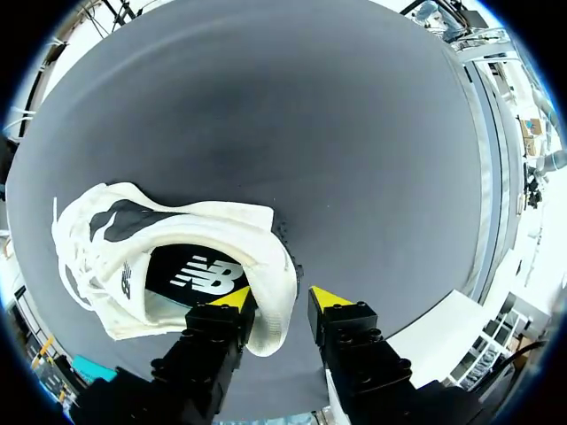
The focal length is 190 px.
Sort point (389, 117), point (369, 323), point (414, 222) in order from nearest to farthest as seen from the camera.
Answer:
1. point (369, 323)
2. point (389, 117)
3. point (414, 222)

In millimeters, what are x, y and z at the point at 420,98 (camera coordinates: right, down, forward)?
(215, -184, 186)

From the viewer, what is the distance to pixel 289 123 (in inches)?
6.63

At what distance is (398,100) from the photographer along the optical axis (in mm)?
181

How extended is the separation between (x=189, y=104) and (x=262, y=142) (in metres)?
0.089

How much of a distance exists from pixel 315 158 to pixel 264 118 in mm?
65

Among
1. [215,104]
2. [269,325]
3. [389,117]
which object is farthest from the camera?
[389,117]

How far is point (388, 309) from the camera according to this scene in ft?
0.802

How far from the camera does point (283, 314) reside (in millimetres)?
100

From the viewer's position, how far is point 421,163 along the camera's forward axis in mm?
204

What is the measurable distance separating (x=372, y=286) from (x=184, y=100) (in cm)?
32.2

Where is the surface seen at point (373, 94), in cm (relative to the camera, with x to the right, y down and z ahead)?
(11.3, -15.2, 17.5)

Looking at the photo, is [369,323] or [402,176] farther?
[402,176]

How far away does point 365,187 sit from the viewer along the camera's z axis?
195 millimetres

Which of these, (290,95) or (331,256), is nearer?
(290,95)

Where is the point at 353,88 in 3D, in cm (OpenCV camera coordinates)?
(8.3, -15.1, 17.0)

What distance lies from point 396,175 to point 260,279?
0.204 metres

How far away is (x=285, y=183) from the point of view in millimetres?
180

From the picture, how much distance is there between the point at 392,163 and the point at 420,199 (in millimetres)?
76

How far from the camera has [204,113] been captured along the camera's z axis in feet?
0.500

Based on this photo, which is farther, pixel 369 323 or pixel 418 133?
pixel 418 133

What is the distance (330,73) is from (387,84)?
8.8 cm

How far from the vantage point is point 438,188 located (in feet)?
0.718
